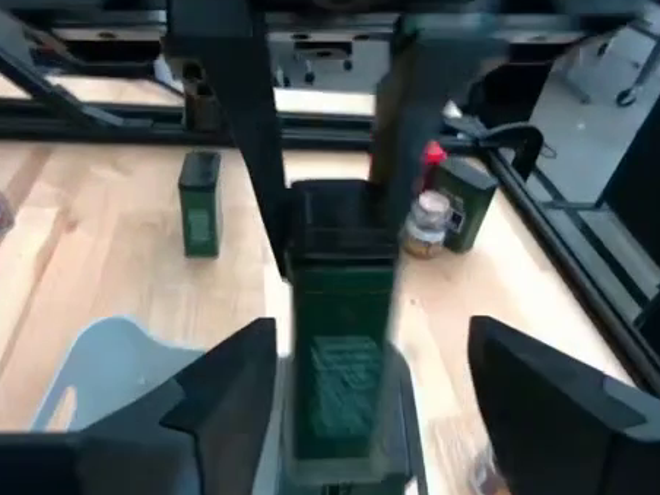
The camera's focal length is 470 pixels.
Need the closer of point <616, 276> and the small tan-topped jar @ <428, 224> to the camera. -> The small tan-topped jar @ <428, 224>
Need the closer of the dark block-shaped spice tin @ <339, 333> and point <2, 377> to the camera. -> The dark block-shaped spice tin @ <339, 333>
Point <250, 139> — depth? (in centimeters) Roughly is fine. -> 14 centimeters
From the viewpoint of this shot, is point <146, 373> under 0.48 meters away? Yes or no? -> Yes
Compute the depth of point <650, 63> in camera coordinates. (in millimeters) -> 3183 millimeters
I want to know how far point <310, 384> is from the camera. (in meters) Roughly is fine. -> 0.14 meters
